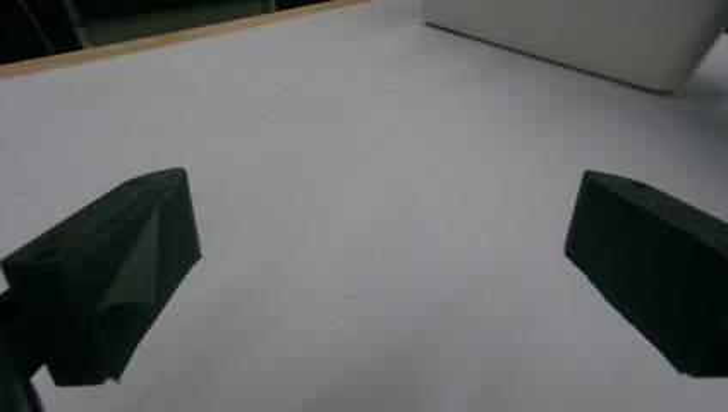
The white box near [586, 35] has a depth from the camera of thirty-one centimetres.
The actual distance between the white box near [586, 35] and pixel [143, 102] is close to thirty-six centimetres.
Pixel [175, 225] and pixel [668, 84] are thirty-eight centimetres apart.
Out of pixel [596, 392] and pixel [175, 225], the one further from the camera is pixel [596, 392].
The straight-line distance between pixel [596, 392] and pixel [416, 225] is ten centimetres.
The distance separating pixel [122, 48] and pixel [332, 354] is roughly forty-two centimetres.
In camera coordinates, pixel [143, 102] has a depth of twenty-seven centimetres.
